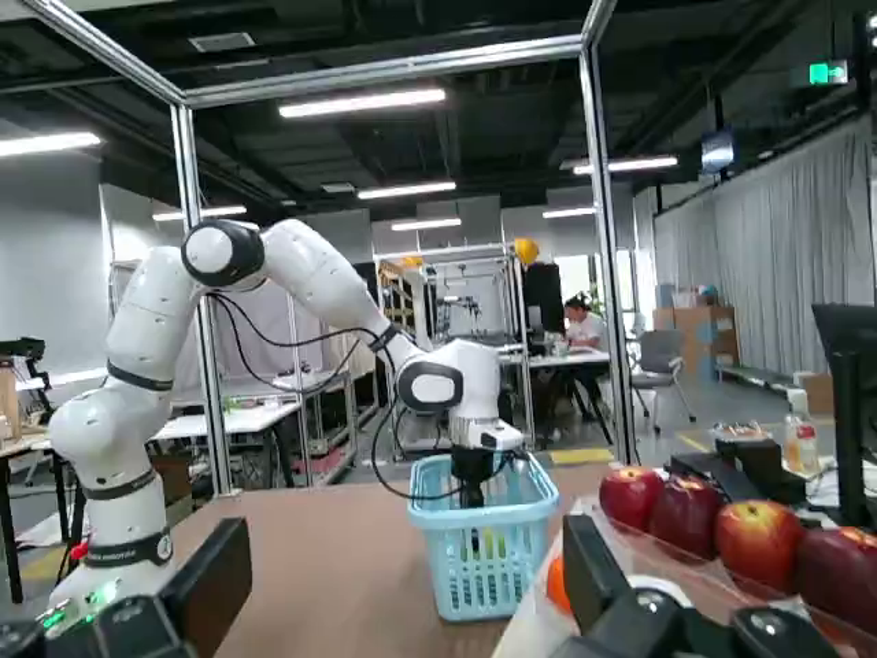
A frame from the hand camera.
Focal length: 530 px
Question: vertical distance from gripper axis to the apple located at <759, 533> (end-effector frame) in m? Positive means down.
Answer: 0.158

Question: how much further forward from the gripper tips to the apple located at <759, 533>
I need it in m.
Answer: 0.291

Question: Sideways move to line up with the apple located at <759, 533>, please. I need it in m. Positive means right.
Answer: 0.288

